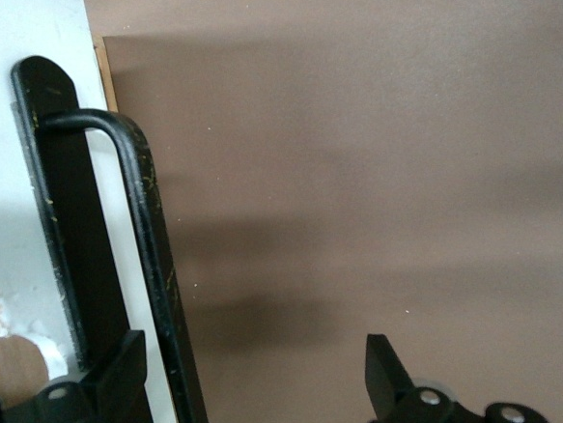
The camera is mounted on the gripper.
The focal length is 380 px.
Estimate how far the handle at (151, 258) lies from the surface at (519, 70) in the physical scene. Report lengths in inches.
10.2 in
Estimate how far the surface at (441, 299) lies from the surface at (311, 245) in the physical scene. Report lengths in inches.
4.1 in
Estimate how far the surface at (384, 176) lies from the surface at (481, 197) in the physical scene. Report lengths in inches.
2.7 in
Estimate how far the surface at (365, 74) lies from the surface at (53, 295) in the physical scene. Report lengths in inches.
9.0 in
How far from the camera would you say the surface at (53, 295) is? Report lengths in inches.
5.4 in
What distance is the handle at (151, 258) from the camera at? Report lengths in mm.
128 mm
